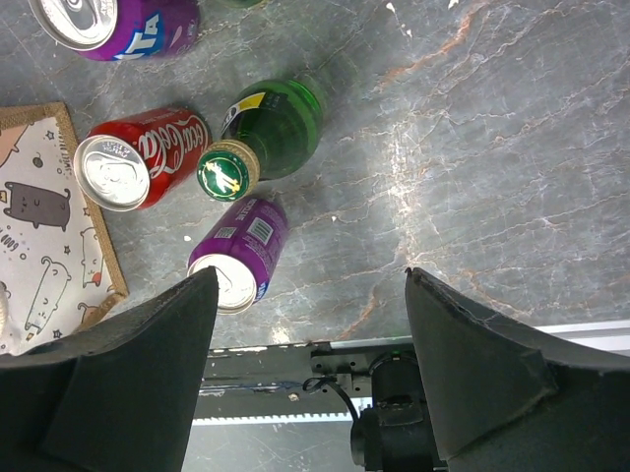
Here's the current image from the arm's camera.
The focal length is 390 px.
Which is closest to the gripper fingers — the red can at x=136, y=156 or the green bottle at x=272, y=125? The green bottle
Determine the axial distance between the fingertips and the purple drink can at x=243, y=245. 9.7 cm
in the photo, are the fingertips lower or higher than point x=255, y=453 Higher
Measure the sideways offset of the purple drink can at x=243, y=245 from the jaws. Left: 5.1 cm
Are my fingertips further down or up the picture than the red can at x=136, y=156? Down
